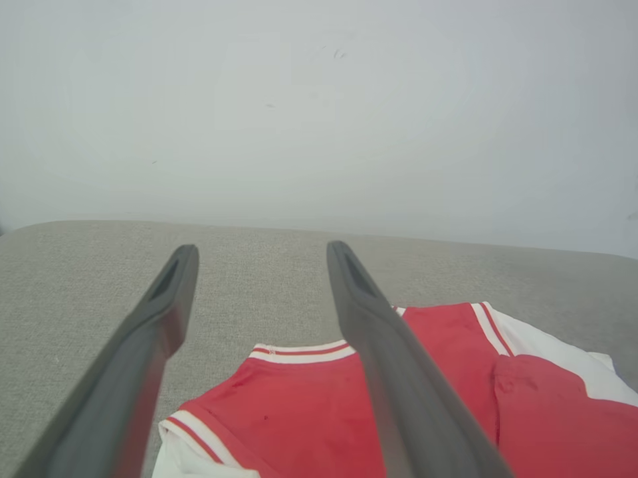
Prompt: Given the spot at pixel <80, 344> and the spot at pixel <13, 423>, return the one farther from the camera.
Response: spot at pixel <80, 344>

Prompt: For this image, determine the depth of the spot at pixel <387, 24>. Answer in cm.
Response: 52.2

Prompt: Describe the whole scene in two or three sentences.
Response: A red garment with white sleeves and striped trim lies on a grey, textured surface. Two dark gripper fingers reach in from the bottom of the view, partly covering the garment. Behind the surface is a plain, pale wall.

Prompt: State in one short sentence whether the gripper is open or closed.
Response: The gripper is open.

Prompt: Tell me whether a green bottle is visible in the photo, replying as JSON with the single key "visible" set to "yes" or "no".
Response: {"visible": "no"}

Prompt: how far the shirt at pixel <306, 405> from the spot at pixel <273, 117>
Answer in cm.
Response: 47.4

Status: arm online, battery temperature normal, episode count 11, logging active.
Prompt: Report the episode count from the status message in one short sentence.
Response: The episode count is 11.

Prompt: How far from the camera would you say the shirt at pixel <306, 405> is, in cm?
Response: 24.3

